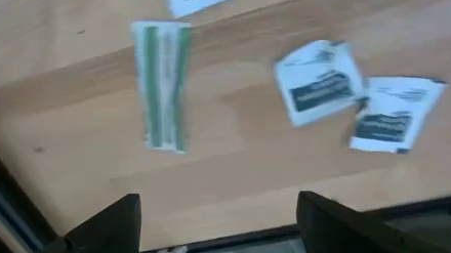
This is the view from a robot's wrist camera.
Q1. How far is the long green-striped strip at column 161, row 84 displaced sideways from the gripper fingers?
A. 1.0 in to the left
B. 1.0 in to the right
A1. A

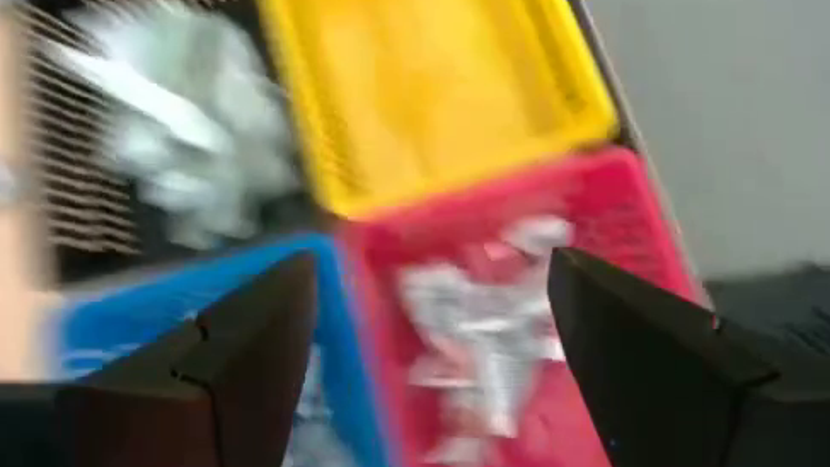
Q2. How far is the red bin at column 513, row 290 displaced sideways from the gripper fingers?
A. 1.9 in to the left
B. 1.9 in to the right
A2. B

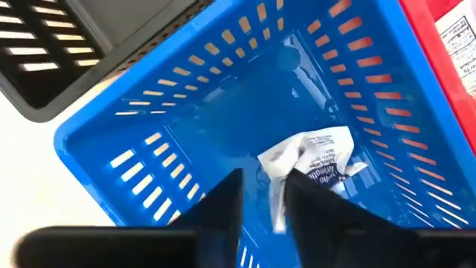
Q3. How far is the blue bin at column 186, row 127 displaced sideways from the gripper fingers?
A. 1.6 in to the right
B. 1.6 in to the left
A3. B

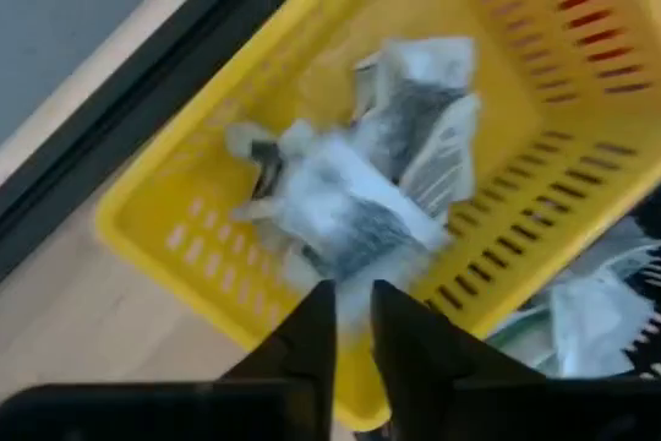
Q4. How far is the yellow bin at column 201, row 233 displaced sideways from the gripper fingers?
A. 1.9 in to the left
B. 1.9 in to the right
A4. A

